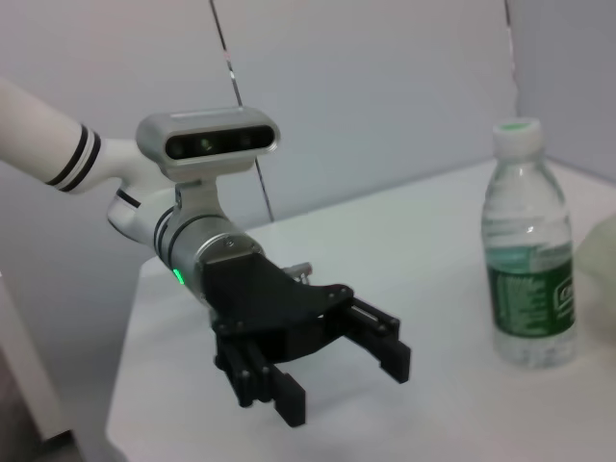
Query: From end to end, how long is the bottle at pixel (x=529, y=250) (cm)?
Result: Best guess, 18.1 cm.
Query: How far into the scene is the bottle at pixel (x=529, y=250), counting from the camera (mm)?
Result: Estimated at 400 mm.
